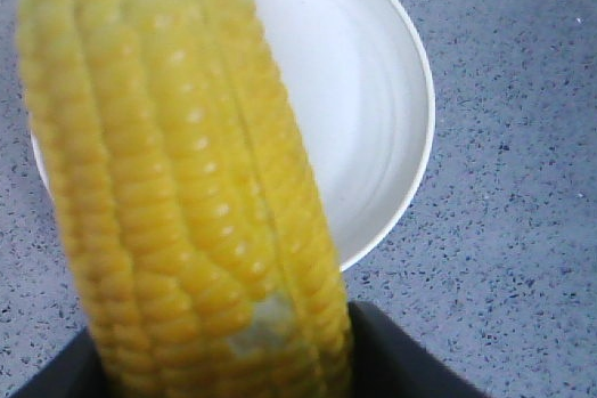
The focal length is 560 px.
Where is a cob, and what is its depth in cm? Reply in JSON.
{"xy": [199, 251], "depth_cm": 8.4}
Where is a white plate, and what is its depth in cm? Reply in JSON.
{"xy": [342, 37], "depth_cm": 29.7}
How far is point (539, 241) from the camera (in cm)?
28.1
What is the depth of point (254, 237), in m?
0.086
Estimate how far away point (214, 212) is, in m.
0.083
